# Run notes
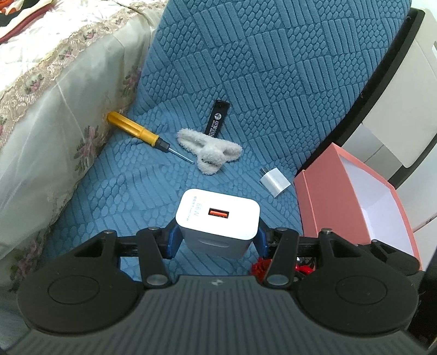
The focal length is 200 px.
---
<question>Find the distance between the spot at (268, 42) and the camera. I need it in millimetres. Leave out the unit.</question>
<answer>256</answer>
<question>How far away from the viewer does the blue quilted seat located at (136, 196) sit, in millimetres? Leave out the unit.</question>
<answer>248</answer>
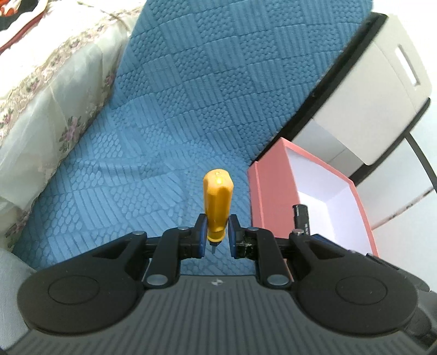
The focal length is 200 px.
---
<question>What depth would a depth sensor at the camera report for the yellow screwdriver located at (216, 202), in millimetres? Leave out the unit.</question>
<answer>135</answer>
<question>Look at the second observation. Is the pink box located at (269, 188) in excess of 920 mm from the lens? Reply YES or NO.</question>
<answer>NO</answer>
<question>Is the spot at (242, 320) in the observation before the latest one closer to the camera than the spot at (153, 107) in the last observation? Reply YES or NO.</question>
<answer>YES</answer>
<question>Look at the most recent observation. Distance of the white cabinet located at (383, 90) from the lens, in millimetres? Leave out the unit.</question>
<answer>323</answer>
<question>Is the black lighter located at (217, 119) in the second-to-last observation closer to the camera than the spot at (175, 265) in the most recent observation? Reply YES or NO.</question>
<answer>NO</answer>
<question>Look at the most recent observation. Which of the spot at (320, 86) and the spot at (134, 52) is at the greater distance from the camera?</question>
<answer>spot at (320, 86)</answer>
